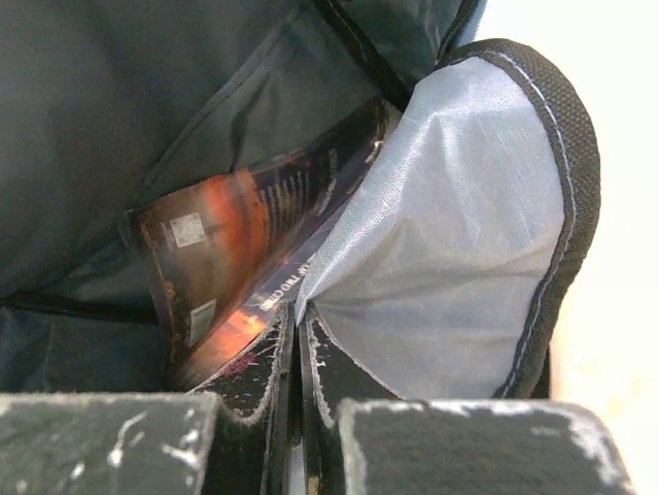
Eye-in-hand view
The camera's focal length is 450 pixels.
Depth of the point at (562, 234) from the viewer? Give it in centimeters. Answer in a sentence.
From the viewpoint of this photo, the point at (562, 234) is 16 centimeters away.
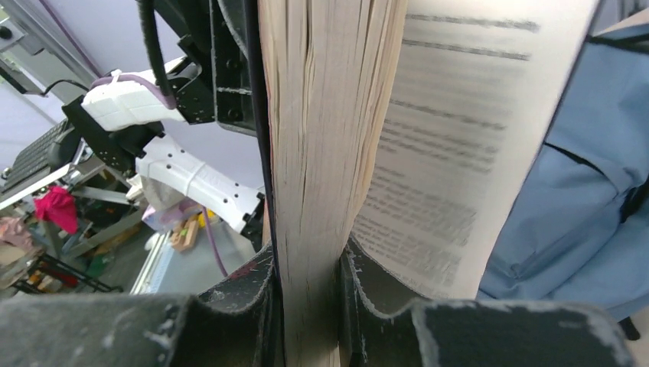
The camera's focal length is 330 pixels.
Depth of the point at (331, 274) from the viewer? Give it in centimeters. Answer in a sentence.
From the viewpoint of this photo, the point at (331, 274) is 10 centimeters away.
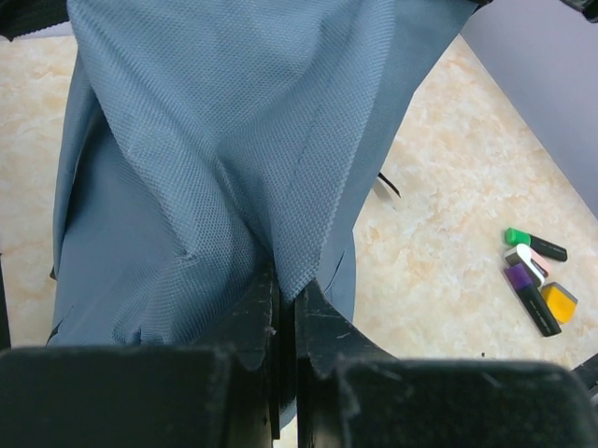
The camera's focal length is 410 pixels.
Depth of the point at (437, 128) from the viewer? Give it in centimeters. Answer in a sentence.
From the viewpoint of this photo, the point at (437, 128) is 70 centimeters away.
